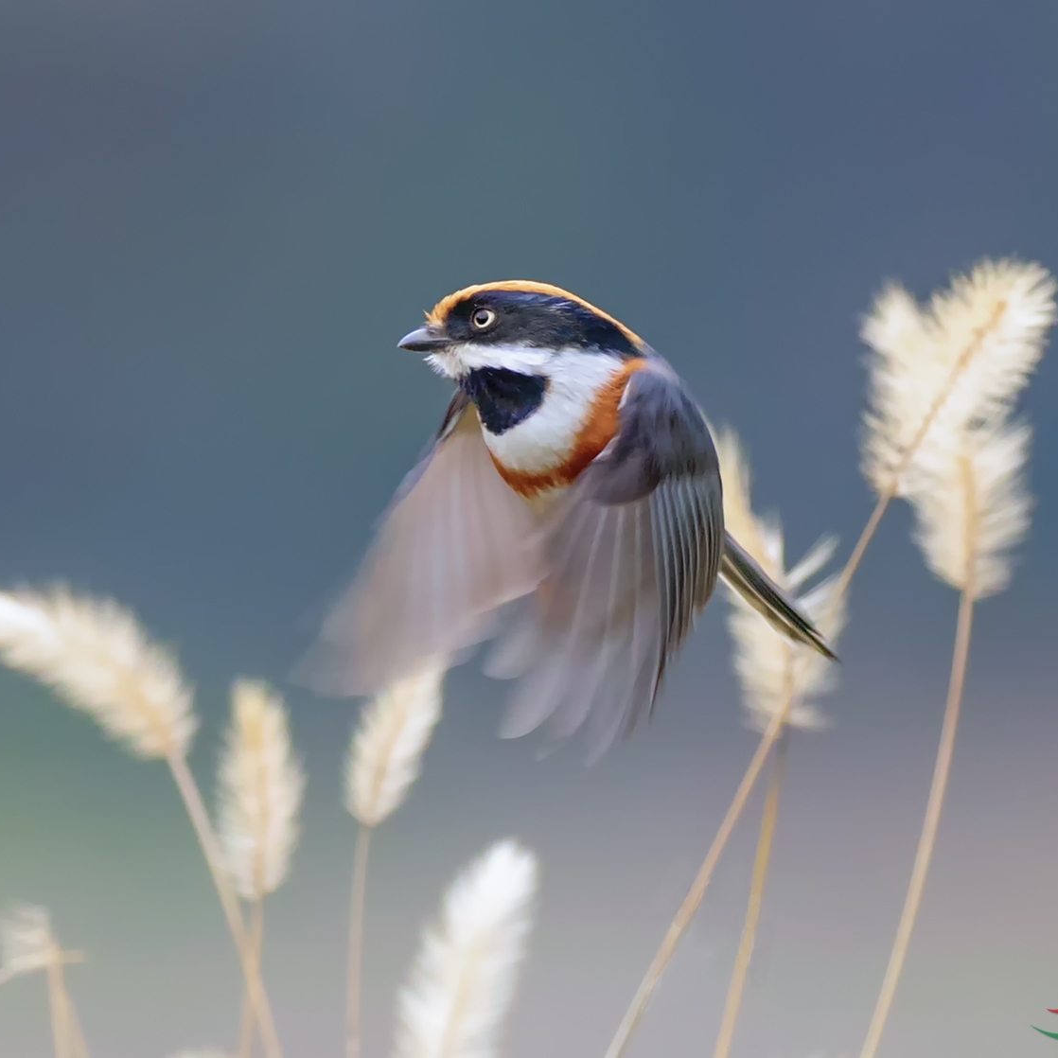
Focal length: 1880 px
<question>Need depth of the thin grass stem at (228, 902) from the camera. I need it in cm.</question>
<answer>24.7 cm</answer>
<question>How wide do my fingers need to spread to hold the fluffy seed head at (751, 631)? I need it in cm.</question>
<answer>1.4 cm</answer>
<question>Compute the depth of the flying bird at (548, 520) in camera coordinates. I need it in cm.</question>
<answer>19.4 cm</answer>
